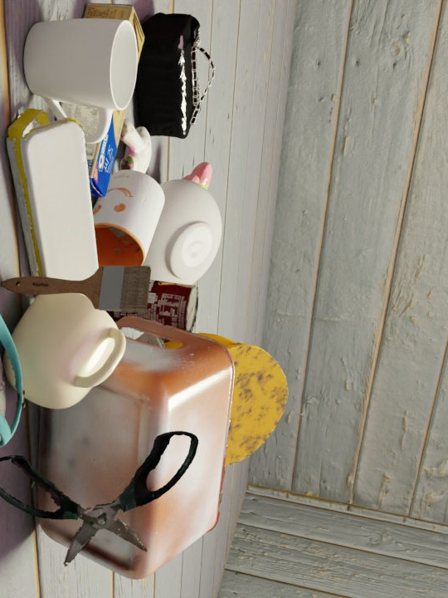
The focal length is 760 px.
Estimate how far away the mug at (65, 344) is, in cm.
75.5
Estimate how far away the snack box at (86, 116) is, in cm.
82.1
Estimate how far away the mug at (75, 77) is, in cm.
72.5
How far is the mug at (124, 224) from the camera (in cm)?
93.9
